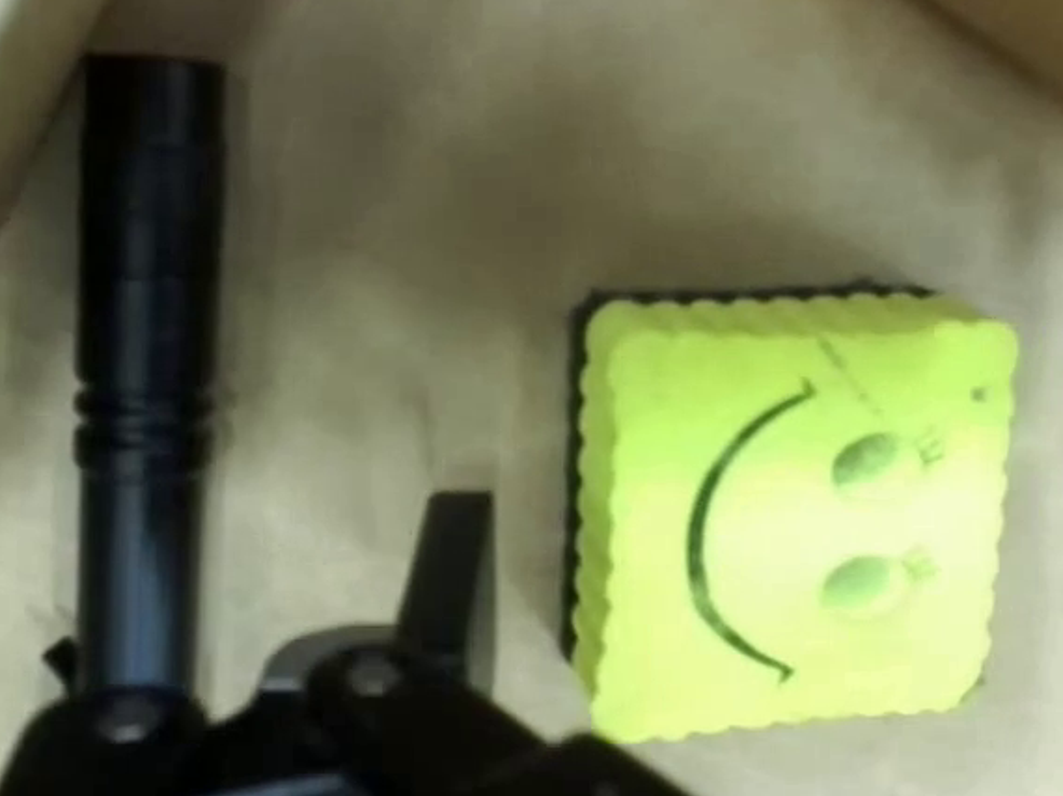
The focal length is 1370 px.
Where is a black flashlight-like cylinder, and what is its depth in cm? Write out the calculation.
Position in the image: (144, 351)
Edge pixels: (76, 371), (212, 375)
Size in pixels = sqrt((212 - 76)**2 + (375 - 371)**2) = 136 px
Physical size ~ 1.5 cm
Distance = focal length * physical size / size in pixels = 1370 * 1.5 / 136 = 15.1 cm
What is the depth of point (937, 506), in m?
0.166
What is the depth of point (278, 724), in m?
0.116
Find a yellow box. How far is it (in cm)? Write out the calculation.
Position in the image: (808, 519)
Edge pixels: (789, 724), (796, 290)
Size in pixels = sqrt((796 - 789)**2 + (724 - 290)**2) = 434 px
Physical size ~ 5.3 cm
Distance = focal length * physical size / size in pixels = 1370 * 5.3 / 434 = 16.7 cm
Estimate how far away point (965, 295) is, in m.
0.190
